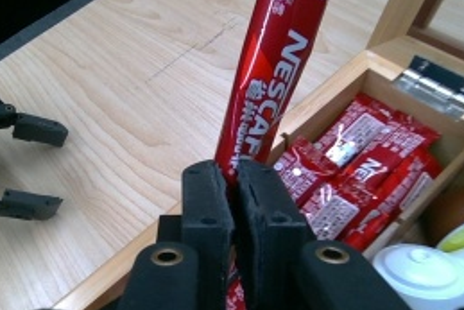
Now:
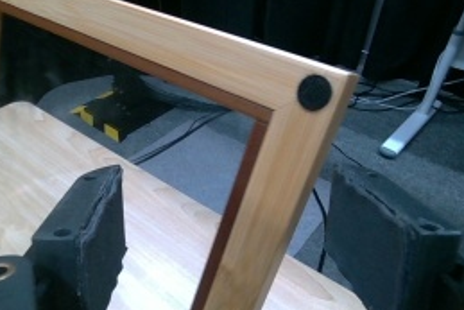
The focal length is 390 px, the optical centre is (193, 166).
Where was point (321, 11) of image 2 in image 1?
out of view
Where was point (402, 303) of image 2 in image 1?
on the gripper
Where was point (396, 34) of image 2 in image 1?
out of view
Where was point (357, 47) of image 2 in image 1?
out of view
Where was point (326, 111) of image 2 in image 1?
out of view
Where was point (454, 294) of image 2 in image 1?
on the gripper
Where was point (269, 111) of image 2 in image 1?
out of view
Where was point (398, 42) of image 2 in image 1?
out of view
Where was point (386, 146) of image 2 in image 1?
out of view
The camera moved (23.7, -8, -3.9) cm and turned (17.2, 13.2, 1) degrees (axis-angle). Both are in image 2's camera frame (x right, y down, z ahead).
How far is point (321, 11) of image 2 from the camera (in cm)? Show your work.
Same point in image 1: out of view, so can't triangulate
Estimated depth ≈ 189.0 cm
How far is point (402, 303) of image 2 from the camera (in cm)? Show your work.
Same point in image 1: it moves with the camera, so can't triangulate
Estimated depth ≈ 7.2 cm
